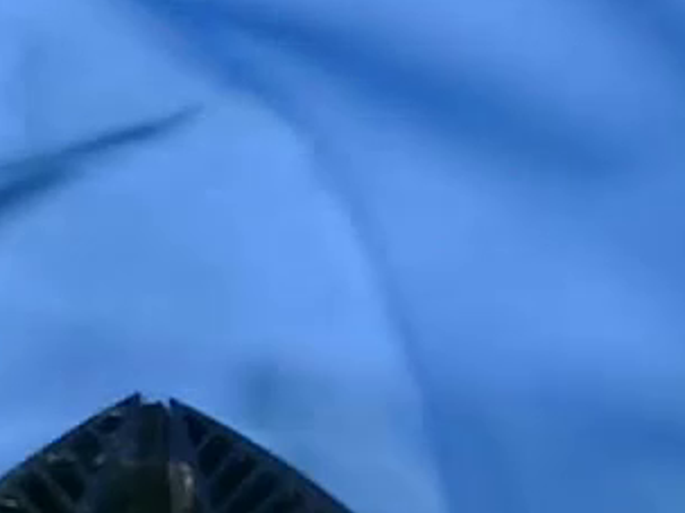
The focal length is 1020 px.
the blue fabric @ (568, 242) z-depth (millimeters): 149
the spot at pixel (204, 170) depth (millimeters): 142
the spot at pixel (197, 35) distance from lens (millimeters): 135
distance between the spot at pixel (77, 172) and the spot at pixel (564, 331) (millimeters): 72
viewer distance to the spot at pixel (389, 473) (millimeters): 161
